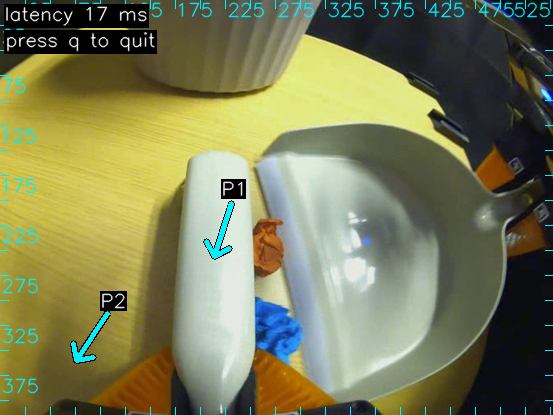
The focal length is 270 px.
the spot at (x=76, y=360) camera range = 9.2 cm.
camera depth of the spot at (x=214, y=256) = 11.6 cm.
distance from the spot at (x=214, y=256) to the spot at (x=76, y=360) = 11.0 cm.
